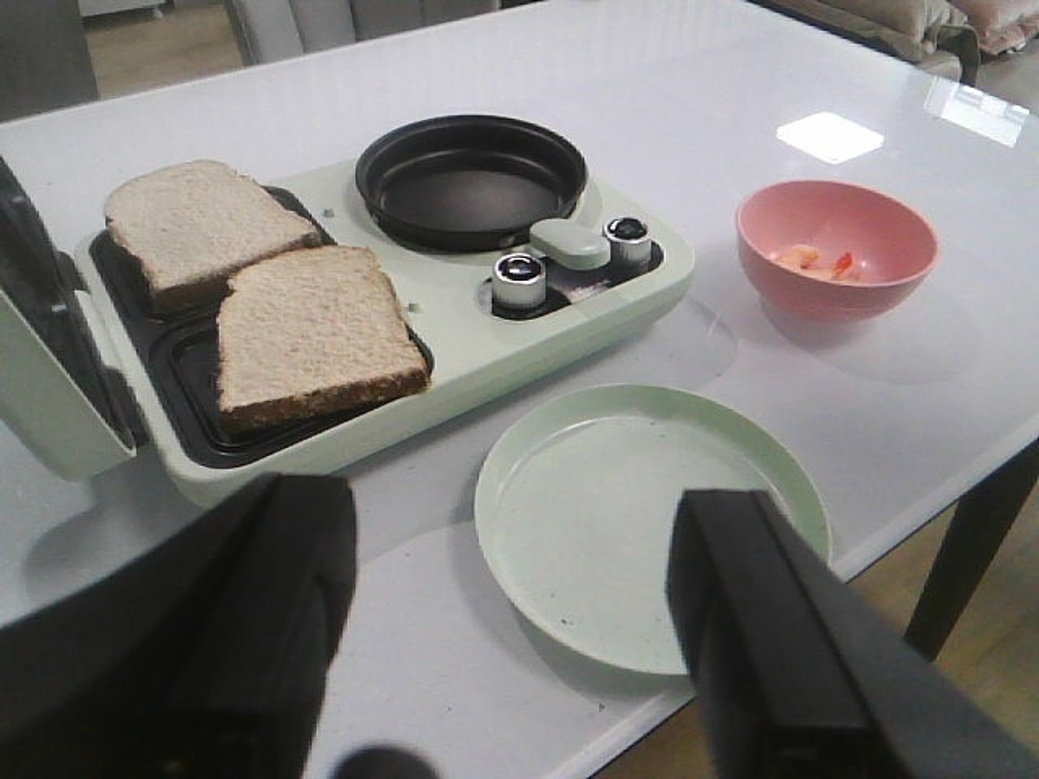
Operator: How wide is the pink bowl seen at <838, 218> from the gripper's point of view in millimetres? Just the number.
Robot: 133
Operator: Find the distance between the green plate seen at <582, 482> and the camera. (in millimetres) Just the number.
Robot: 455
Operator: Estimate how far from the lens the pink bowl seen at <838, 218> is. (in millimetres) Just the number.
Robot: 610
